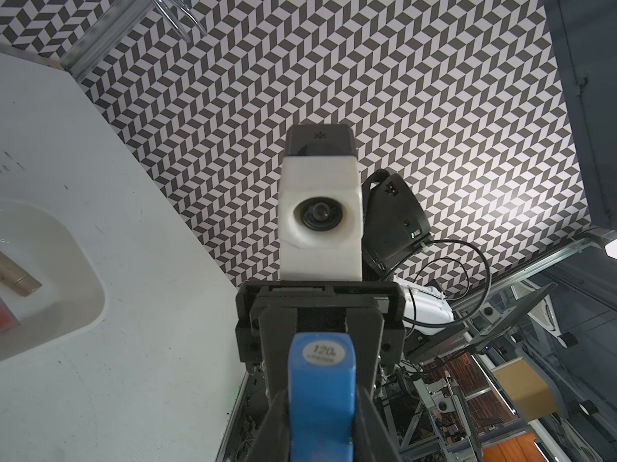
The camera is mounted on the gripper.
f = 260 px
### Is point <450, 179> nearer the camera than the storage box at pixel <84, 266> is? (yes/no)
No

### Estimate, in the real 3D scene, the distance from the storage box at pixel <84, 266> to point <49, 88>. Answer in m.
Approximately 0.422 m.

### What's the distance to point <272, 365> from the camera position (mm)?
Close to 116 mm.

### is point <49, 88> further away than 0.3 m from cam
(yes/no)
Yes

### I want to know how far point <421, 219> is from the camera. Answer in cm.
The camera is 21.5 cm from point <421, 219>.

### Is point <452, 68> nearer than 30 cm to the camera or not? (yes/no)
No

